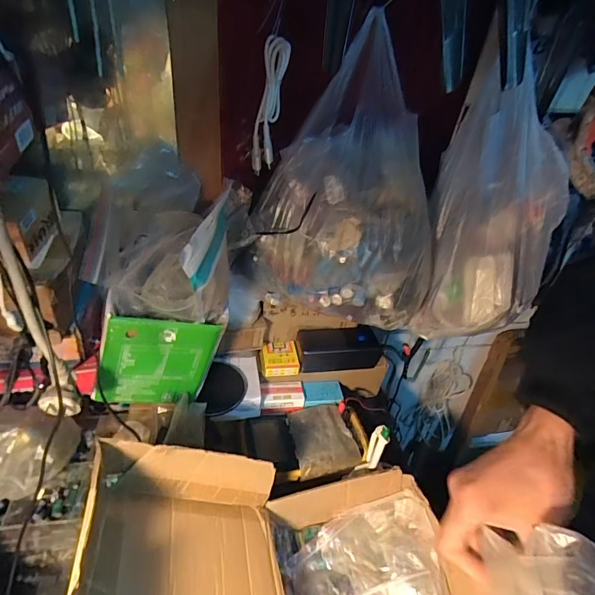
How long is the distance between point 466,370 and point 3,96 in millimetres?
968

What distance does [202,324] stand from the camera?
1.494 feet

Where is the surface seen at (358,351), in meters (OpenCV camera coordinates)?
(0.097, 0.085, 0.634)

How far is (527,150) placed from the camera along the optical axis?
0.490 metres

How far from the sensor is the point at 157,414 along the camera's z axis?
51.5 cm

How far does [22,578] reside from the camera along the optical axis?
1.409 feet

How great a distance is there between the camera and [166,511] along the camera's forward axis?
0.399 m

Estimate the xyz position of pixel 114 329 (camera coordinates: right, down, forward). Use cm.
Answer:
(-19.3, 3.3, 41.9)

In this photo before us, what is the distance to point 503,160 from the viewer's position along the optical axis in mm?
494

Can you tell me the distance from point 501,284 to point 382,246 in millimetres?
180

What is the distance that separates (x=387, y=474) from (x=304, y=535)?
13.0 cm

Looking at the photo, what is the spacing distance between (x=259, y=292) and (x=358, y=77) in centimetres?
30.3

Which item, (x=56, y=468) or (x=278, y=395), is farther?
(x=278, y=395)

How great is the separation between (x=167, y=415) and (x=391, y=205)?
15.11 inches

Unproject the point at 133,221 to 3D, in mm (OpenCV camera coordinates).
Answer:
(-192, -88, 465)

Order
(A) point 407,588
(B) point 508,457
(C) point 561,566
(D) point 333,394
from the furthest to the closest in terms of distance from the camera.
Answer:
(D) point 333,394, (A) point 407,588, (B) point 508,457, (C) point 561,566

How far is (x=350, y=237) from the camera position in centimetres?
45.1

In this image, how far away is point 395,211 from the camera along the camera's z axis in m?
0.458

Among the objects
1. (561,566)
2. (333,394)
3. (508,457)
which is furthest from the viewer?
(333,394)

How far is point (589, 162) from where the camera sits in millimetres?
480

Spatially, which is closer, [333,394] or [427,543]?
[427,543]

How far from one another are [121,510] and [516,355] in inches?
32.28

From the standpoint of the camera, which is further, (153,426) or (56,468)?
(153,426)
